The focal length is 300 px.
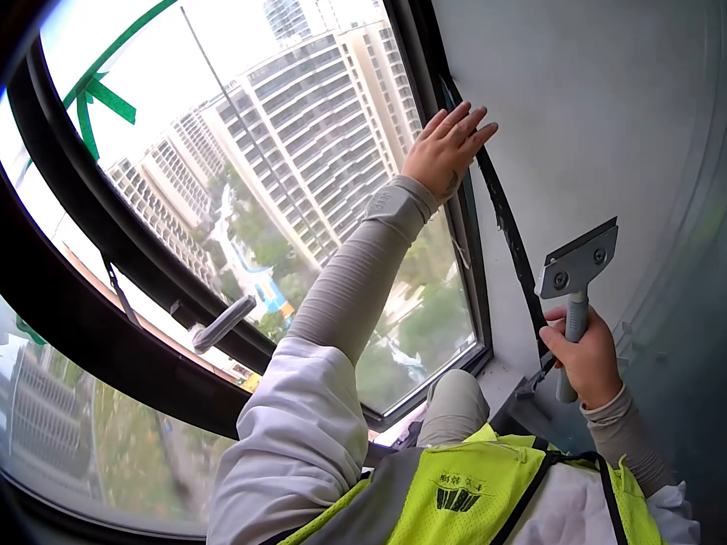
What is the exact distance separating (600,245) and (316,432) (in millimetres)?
291

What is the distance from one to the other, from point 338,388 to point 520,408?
45.84 inches

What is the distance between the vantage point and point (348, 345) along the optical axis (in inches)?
11.91

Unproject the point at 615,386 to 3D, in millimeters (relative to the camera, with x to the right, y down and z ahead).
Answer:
(242, 113, 204)

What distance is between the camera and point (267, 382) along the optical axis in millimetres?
241

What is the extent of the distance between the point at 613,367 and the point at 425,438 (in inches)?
17.58

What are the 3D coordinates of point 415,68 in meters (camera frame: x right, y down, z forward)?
(0.063, -0.319, 0.388)

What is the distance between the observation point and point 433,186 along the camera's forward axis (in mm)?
338

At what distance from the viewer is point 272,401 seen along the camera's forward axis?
0.22 metres

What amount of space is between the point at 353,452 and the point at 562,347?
0.23 meters

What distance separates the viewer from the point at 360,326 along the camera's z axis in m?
0.31

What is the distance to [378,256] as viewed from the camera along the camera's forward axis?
31.8 cm

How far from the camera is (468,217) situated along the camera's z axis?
59.8 cm

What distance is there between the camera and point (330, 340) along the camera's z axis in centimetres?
28.8

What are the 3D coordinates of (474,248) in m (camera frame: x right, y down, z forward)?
(0.254, -0.057, 0.660)

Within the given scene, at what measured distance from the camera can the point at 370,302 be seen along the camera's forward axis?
1.043ft
